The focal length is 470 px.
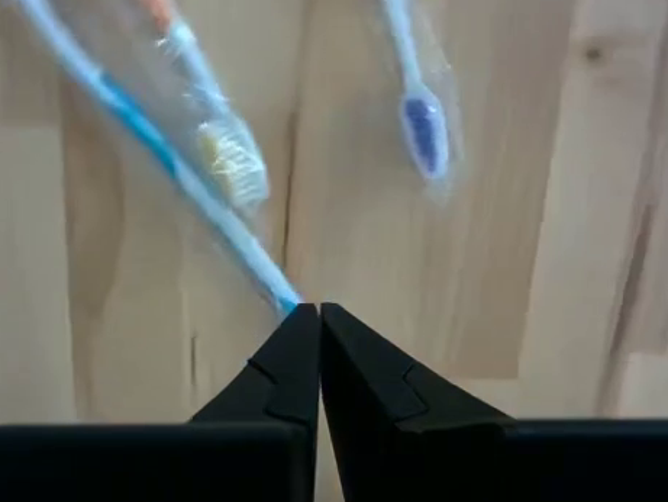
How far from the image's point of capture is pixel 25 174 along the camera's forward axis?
160 mm

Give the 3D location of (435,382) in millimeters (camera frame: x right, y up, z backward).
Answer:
(14, -19, -70)

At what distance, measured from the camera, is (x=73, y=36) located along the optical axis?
0.15m

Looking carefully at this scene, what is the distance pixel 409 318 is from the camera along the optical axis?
0.607 feet

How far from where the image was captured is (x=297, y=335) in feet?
0.28

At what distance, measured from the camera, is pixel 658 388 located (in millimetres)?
202

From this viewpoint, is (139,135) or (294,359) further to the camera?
(139,135)

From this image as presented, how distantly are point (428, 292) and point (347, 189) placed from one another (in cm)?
5.0

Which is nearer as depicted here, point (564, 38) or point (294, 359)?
point (294, 359)

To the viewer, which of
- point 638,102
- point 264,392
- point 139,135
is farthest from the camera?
point 638,102

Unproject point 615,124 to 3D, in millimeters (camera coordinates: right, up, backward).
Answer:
(99, 45, -177)

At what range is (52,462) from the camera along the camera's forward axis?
3.3cm

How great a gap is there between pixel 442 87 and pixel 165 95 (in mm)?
96

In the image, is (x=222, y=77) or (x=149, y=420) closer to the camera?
(x=222, y=77)

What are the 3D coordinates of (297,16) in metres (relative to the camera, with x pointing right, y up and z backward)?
(-0.012, 0.079, -0.158)

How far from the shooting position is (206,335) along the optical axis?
0.586 feet

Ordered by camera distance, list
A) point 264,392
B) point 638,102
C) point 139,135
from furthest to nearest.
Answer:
point 638,102
point 139,135
point 264,392

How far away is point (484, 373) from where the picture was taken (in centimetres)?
19.3

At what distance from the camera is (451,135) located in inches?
6.75

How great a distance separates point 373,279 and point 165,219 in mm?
80

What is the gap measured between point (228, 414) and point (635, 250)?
0.18 metres

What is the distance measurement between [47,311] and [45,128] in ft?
0.23

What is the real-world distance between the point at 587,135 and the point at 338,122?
8.9cm
